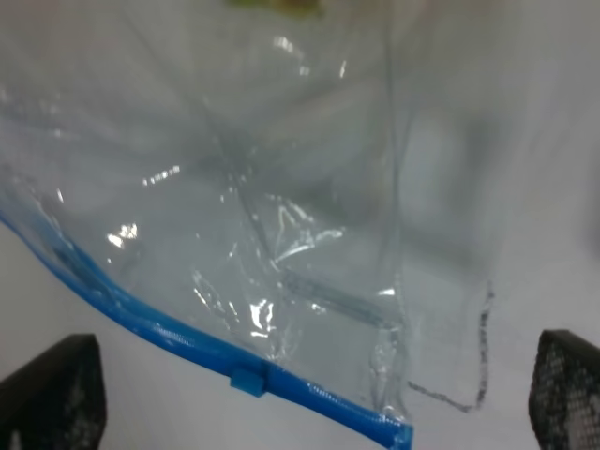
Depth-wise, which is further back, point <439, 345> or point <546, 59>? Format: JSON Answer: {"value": "point <439, 345>"}
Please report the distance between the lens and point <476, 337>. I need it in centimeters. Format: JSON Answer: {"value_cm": 17.9}
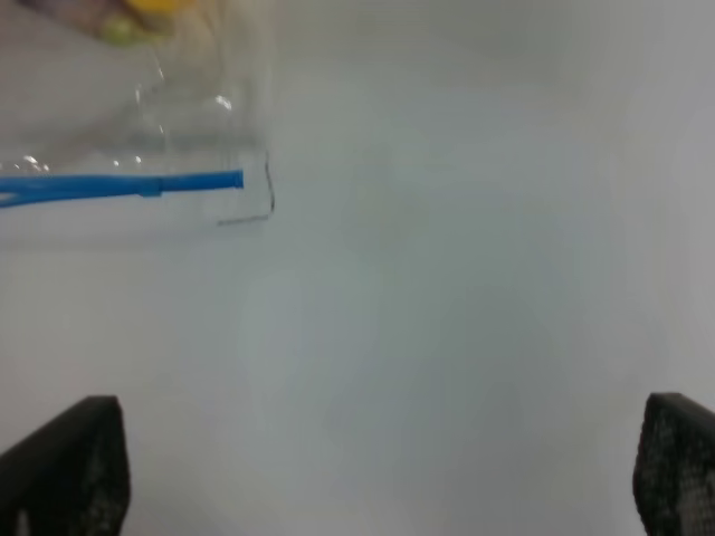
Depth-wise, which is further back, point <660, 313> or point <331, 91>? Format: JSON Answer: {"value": "point <331, 91>"}
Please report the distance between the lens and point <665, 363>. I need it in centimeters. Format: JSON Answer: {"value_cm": 33.1}
